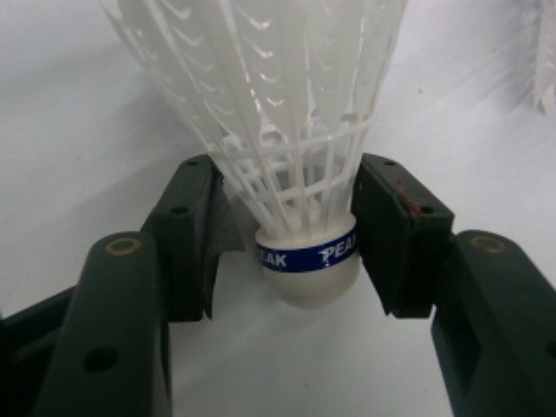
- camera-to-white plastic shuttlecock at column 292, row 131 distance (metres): 0.067
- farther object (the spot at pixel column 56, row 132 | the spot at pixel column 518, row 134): spot at pixel column 518, row 134
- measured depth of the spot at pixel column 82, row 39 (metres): 0.098
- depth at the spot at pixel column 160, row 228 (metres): 0.070
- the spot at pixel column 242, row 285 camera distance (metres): 0.108
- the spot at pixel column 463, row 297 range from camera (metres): 0.065
